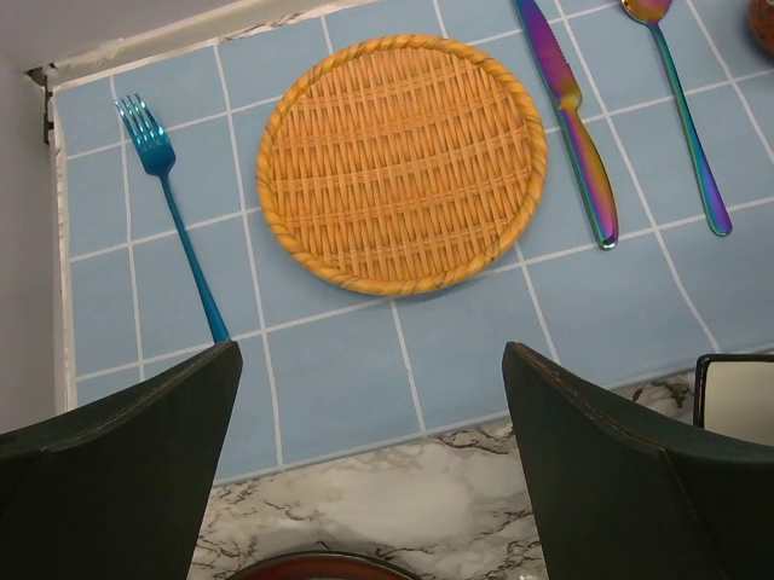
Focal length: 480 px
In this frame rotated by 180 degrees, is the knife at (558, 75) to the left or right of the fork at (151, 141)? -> Left
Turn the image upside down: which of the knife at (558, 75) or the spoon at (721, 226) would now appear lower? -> The knife
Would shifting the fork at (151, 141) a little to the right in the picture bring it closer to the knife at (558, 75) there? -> Yes
